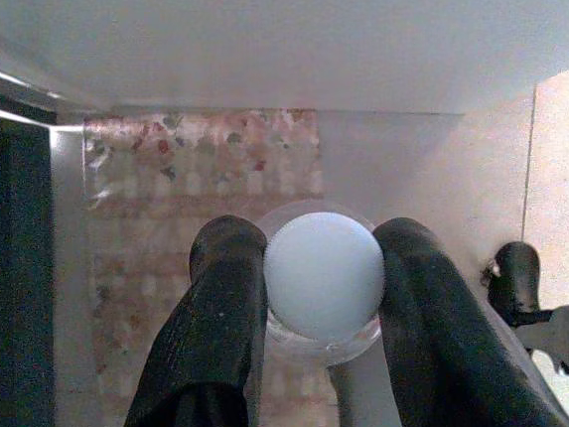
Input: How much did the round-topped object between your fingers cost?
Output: I can't tell its price from the photo.
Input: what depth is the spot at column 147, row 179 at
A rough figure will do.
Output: 672 mm
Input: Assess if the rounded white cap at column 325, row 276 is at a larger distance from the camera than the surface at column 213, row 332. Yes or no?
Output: Yes
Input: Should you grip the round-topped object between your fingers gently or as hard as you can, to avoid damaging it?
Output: Gently
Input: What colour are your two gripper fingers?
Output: Black
